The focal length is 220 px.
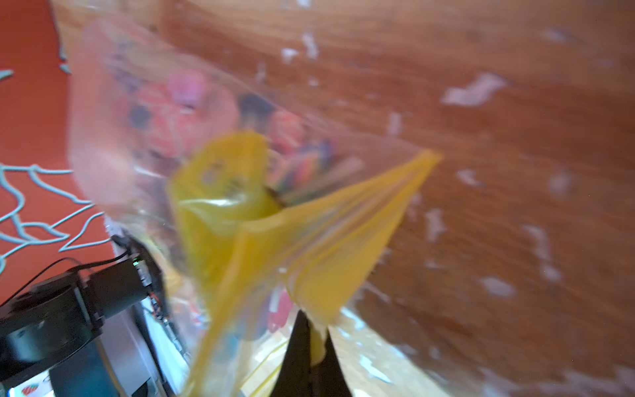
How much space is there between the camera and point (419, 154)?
67 millimetres

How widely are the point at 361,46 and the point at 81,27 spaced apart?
379 millimetres

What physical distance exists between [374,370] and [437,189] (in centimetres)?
8.3

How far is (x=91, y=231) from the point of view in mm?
539

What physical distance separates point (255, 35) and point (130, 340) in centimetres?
79.8

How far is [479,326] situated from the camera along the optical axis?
0.224ft

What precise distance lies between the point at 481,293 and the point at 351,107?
2.65 inches

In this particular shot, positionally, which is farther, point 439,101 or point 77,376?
point 77,376

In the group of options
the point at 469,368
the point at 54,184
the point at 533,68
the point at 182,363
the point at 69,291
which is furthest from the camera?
the point at 54,184

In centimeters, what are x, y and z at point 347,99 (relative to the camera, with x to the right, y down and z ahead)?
(1.3, -3.1, 7.8)

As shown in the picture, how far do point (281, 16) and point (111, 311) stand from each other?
400 millimetres

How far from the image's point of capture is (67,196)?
483mm

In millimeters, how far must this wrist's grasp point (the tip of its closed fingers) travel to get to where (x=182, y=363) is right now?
397

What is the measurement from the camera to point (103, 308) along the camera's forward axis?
0.966 feet

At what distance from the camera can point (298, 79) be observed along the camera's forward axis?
8.9 centimetres

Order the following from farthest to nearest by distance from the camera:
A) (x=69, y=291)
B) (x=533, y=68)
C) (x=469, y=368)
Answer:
(x=69, y=291), (x=469, y=368), (x=533, y=68)

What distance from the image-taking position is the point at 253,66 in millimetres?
102

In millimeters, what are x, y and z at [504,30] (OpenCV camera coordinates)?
(44, -34, 50)

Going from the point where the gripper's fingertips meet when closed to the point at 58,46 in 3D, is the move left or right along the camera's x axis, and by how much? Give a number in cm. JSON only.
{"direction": "left", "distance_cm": 44.8}

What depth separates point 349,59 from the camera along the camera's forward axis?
0.074m

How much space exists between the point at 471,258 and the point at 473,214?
1.3 centimetres

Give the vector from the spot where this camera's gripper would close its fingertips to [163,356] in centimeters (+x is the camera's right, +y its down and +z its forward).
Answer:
(-31.4, 27.4, 37.9)

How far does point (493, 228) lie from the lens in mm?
60

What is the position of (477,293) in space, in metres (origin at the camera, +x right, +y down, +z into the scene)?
(0.050, 0.028, 0.066)

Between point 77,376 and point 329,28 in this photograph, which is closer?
point 329,28

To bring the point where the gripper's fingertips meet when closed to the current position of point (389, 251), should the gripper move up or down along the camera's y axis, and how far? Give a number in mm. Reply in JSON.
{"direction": "up", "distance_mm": 31}

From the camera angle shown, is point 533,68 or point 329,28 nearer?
point 533,68
